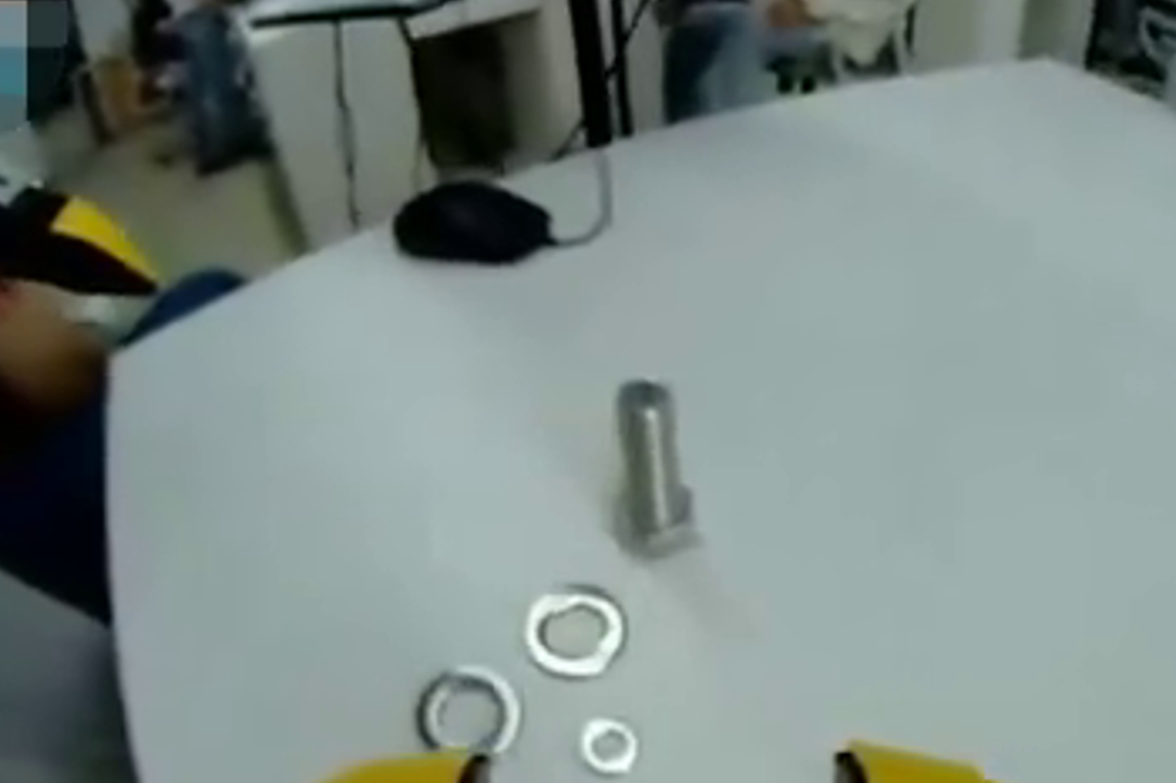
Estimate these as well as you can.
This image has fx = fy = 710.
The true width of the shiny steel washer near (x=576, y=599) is 36 mm.
